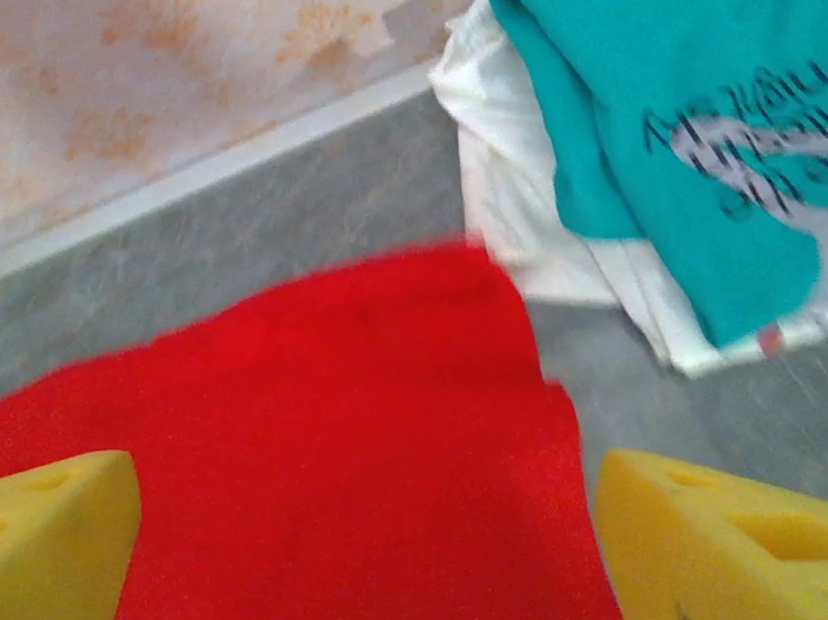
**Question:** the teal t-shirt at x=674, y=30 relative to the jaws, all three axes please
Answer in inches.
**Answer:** right: 5.6, up: 1.9, forward: 8.5

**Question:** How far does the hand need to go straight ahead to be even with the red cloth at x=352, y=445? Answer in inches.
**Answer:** 5.7

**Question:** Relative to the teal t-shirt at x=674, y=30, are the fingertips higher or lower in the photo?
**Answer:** lower

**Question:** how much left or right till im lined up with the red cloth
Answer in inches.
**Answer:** left: 0.2

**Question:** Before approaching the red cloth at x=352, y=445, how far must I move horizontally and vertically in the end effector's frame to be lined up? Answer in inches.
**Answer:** left: 0.2, down: 5.2

